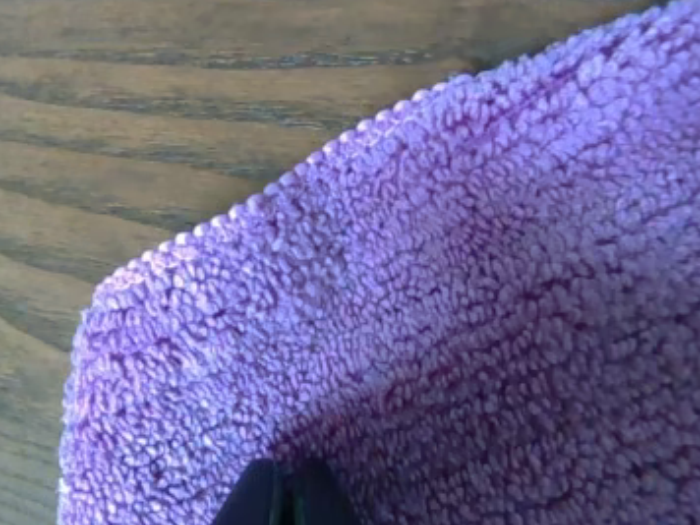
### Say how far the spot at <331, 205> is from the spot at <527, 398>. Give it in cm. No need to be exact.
4

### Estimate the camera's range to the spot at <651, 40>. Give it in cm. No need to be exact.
8

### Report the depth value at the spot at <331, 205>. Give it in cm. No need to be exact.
9

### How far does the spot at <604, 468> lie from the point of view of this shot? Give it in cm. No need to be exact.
8

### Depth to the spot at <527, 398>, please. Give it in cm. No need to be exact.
8

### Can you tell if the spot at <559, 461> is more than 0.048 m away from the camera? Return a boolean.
True

